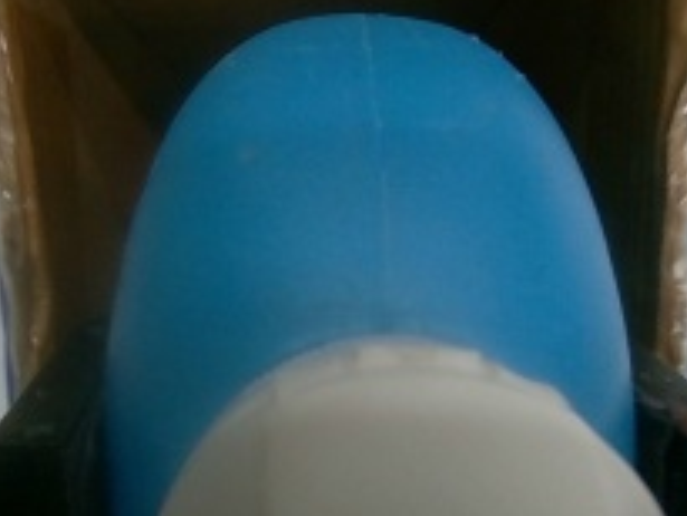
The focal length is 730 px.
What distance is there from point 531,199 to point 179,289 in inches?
1.50

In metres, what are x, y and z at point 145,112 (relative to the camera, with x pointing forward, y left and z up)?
(0.179, 0.049, 0.036)

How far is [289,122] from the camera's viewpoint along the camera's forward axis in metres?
0.080

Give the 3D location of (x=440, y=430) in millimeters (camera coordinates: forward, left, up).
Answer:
(57, -8, -14)

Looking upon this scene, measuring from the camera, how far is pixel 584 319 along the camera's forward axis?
0.256 ft

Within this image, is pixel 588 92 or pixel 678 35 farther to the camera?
pixel 588 92

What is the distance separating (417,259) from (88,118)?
0.301 ft

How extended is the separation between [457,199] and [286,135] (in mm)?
19

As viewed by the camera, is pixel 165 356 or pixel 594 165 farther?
pixel 594 165

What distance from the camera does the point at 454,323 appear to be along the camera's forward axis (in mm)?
69

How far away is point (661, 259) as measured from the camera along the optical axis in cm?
10.2

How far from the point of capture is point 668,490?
3.09 inches

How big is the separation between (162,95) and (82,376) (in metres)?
0.129

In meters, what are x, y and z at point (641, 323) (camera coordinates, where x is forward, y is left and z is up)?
(0.091, -0.035, -0.008)

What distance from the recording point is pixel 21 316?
0.350 ft

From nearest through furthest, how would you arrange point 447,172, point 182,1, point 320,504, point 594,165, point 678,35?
point 320,504
point 447,172
point 678,35
point 594,165
point 182,1

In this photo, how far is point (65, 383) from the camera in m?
0.080

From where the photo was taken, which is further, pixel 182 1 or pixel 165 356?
pixel 182 1

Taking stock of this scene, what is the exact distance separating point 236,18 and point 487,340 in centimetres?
12.3

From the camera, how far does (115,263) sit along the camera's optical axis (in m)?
0.142

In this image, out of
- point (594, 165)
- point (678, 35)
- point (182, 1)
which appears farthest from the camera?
point (182, 1)

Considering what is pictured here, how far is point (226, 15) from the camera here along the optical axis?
0.166 metres
